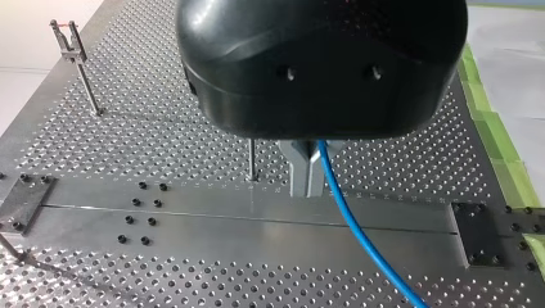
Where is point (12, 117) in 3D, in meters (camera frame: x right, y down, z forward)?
(-1.118, -0.206, 1.653)

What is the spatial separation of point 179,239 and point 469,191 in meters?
0.425

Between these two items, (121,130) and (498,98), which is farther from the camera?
(498,98)

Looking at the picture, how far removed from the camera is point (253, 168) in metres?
0.583

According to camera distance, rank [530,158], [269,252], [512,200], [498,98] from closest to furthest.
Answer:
[269,252], [512,200], [530,158], [498,98]

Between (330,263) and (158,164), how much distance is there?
11.84 inches

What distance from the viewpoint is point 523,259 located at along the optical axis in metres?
0.510

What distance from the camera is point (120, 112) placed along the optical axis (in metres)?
0.682

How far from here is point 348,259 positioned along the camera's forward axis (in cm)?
50.4

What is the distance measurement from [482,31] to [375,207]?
1.996ft

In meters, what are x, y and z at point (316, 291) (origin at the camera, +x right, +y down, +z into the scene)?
(0.048, 0.153, 0.475)

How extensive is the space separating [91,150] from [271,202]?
301 mm

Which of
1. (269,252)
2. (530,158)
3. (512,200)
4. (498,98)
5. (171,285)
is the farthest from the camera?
(498,98)

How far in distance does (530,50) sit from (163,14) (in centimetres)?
82.7

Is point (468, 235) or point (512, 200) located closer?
point (468, 235)

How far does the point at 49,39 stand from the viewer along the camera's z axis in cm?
171.4

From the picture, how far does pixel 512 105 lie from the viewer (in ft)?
2.392

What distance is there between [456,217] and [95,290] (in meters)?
0.481

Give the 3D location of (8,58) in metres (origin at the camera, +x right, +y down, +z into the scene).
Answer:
(-1.237, -0.497, 1.797)

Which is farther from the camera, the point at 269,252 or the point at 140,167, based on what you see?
the point at 140,167

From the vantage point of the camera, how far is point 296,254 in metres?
0.507

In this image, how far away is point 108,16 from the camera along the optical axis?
2.944 feet

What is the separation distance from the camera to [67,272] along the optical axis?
1.583 ft
